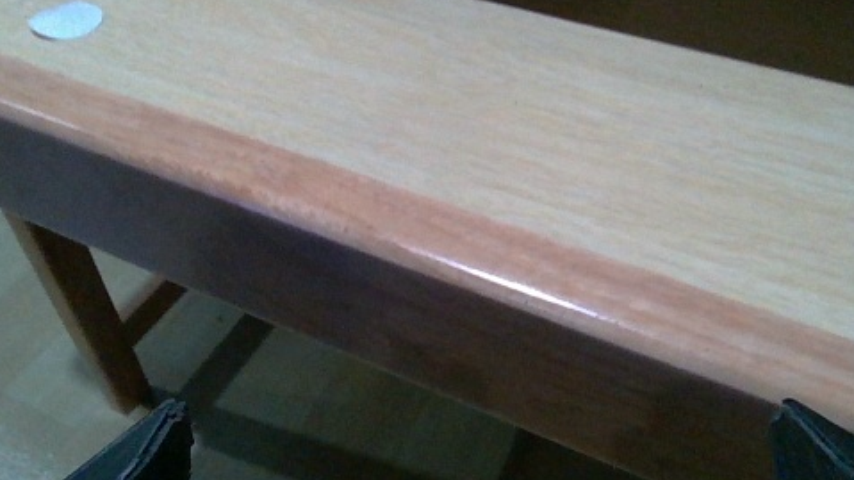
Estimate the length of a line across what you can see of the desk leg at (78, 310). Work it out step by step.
Physical size ≈ 5.4 cm
Edges: (63, 319), (107, 295)
Size in the image = √((107 - 63)² + (319 - 295)²) = 50 px
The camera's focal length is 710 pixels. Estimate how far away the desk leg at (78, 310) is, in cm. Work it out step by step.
Distance = focal length × physical size / size in the image = 710 × 5.4 / 50 = 76.7 cm
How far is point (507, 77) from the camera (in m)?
0.22
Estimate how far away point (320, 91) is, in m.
0.22
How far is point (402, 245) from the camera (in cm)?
14.2
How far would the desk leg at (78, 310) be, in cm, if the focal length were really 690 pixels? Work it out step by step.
Distance = focal length × physical size / size in the image = 690 × 5.4 / 50 = 74.5 cm
